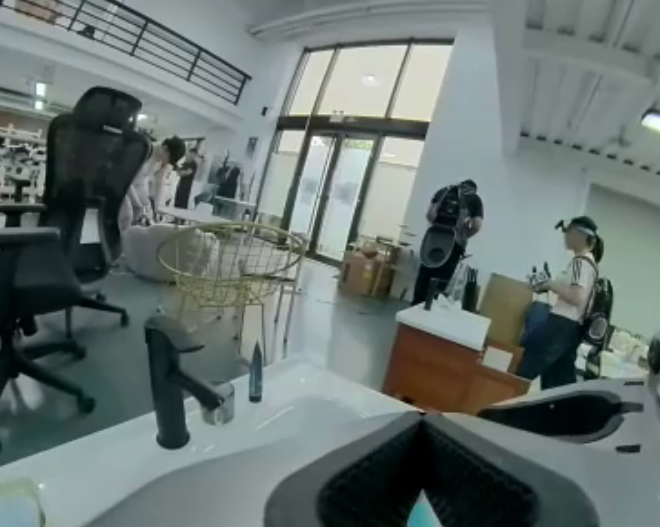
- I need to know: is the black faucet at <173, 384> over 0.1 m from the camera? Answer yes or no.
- yes
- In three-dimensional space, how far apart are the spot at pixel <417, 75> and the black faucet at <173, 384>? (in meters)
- 5.00 m
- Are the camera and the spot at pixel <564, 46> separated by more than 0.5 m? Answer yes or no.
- yes
